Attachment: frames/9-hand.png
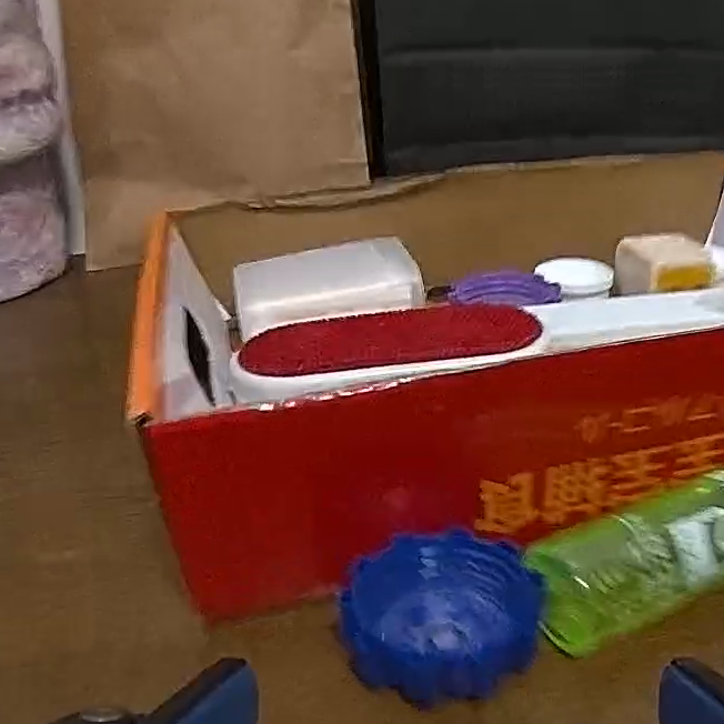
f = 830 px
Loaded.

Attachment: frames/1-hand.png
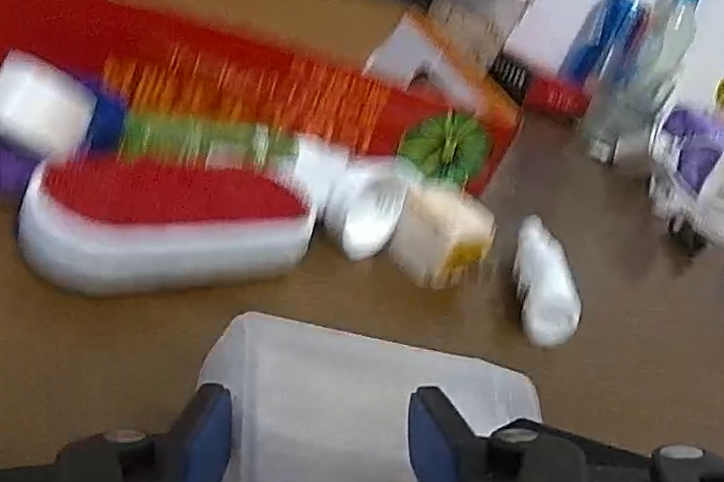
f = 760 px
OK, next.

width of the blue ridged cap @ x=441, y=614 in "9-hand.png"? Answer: 5.4 cm.
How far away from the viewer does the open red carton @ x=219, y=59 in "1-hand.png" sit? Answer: 38.5 cm.
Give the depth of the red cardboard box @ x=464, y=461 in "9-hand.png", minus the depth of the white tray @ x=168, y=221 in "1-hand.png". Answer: -5.2 cm.
